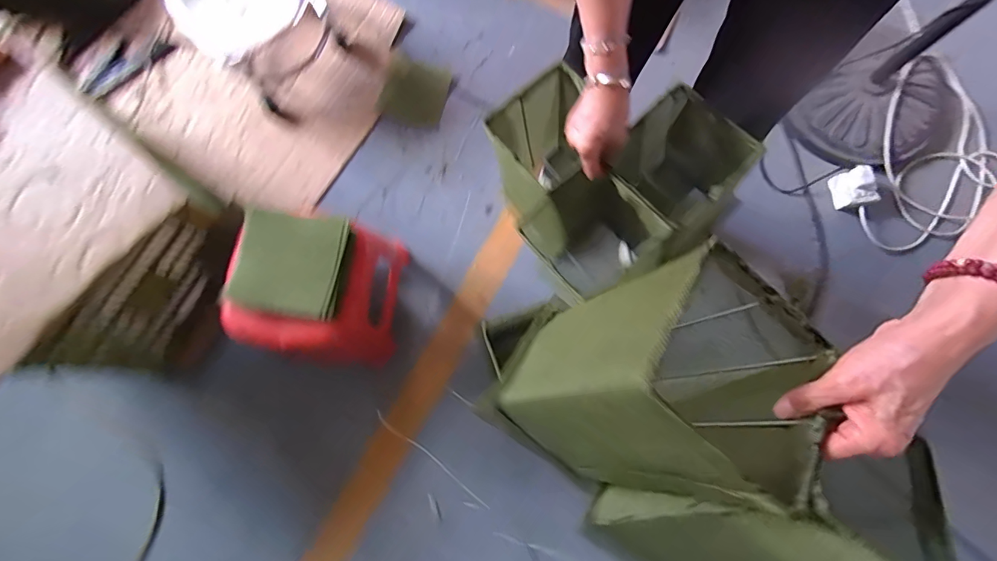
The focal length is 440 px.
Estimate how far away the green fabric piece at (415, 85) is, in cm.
121.3
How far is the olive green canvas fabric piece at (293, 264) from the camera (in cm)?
80.6
